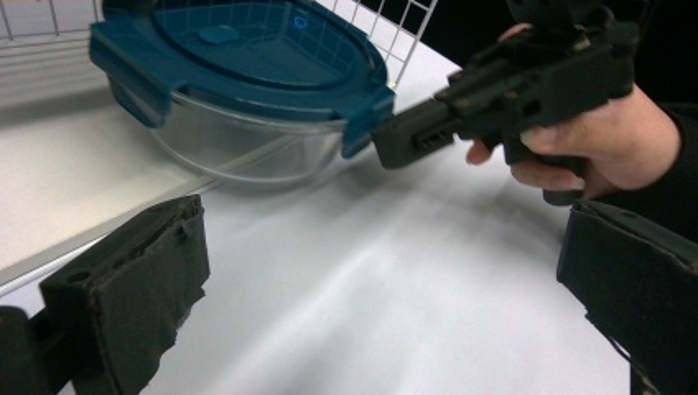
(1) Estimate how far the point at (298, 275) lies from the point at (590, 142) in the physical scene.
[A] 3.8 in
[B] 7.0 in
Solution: B
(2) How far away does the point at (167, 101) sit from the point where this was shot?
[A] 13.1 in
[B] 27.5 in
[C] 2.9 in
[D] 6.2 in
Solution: D
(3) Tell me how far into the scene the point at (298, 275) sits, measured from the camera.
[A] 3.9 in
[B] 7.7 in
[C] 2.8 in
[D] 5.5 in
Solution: B
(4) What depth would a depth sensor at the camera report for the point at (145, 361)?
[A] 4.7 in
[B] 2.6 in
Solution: B
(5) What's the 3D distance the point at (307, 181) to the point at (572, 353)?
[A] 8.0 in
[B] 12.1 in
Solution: A
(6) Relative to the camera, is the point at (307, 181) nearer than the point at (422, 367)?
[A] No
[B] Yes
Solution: A
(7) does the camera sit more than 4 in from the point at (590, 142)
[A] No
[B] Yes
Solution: B
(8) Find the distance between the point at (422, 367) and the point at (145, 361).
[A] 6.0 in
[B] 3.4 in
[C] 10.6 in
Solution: A
